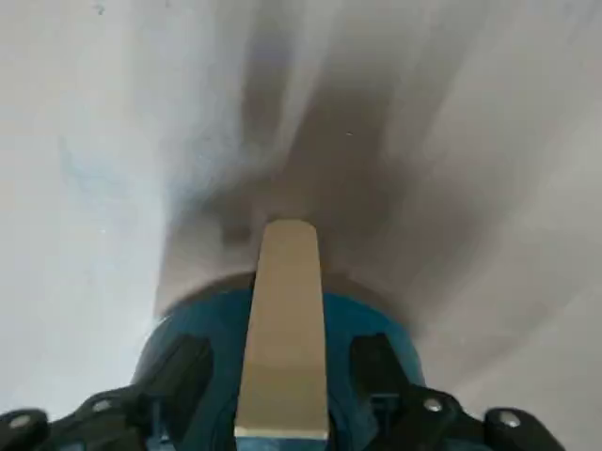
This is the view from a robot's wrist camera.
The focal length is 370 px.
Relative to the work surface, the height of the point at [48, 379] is 0 in.
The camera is 7 in above the work surface.
